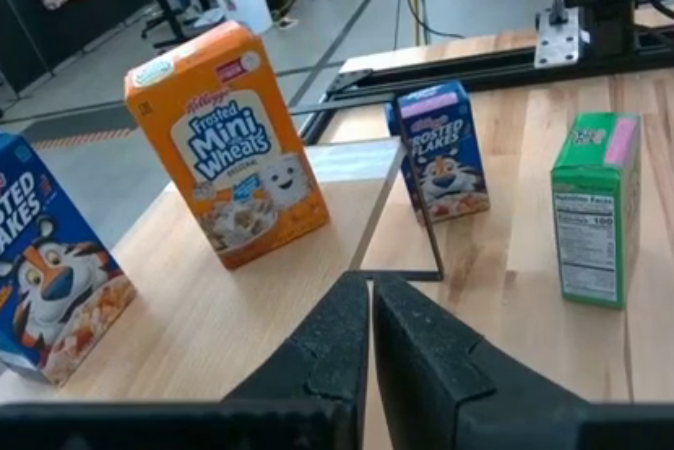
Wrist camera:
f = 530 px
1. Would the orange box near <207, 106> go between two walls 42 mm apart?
No.
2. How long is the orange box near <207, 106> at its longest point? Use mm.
126 mm.
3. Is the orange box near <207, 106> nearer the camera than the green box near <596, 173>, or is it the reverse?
The orange box.
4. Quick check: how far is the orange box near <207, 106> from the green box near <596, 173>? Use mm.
235 mm.
